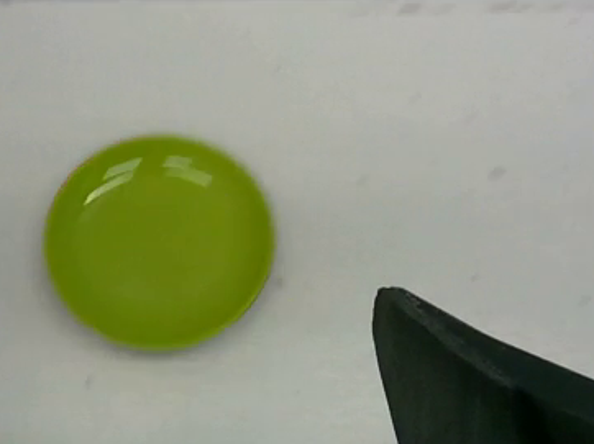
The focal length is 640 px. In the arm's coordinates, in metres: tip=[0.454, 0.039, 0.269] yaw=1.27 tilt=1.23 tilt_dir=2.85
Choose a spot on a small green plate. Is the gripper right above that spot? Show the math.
Small green plate: at (159, 241)
Where the gripper would land: (202, 404)
Offset right in the picture ≈ -0.029 m
Offset up in the picture ≈ 0.106 m
Picture right, in the arm's axes = (cos(yaw), sin(yaw)) = (cos(1.27), sin(1.27)) = (0.296, 0.955)
Picture up, in the arm's axes = (-sin(yaw), cos(yaw)) = (-0.955, 0.296)
Move = offset right · picture right + offset up · picture up = -0.029 · (0.296, 0.955) + 0.106 · (-0.955, 0.296) = (-0.110, 0.004) m
Goal = tip + move = (0.454, 0.039) + (-0.110, 0.004) = (0.344, 0.043) m
Length of the move = √((-0.110)² + 0.004²) = 0.110 m
Lined up (within 0.02 m)? 0.110 ≥ 0.02, so no
